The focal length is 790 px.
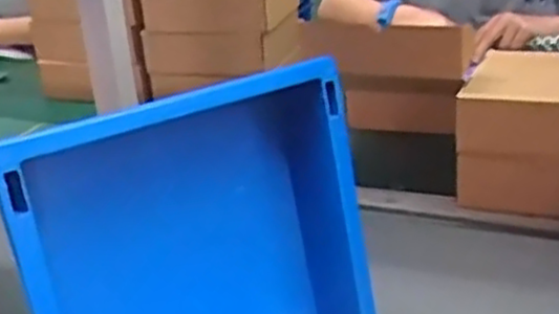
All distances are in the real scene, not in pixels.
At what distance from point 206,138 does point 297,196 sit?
81mm

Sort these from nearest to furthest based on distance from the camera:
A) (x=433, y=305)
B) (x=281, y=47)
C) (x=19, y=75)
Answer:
(x=433, y=305)
(x=281, y=47)
(x=19, y=75)

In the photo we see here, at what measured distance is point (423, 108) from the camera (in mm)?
1192

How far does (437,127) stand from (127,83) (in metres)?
0.479

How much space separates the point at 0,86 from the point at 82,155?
3.799ft

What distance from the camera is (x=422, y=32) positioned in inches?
37.05

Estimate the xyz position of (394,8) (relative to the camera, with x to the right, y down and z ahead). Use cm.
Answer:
(17.9, -23.0, 122.8)

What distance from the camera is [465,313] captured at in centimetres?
76.6

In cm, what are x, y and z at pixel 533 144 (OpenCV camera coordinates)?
(30.1, -1.5, 92.7)

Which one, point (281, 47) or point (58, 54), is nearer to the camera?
point (281, 47)

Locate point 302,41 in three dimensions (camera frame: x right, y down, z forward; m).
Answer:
(0.030, -0.151, 1.036)

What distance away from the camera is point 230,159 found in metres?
0.520

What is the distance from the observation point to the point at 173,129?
49.1 cm

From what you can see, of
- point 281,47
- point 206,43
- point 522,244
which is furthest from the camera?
point 206,43

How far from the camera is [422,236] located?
92.4 centimetres

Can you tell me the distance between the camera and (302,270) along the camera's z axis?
56.4 cm

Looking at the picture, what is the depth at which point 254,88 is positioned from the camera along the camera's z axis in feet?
1.572

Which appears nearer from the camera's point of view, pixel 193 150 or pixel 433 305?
pixel 193 150

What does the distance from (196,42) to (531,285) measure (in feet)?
2.270

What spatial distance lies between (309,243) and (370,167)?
2.181ft

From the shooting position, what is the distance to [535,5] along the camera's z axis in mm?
1412

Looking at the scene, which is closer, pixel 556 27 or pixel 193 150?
pixel 193 150

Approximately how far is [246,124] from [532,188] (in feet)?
1.842
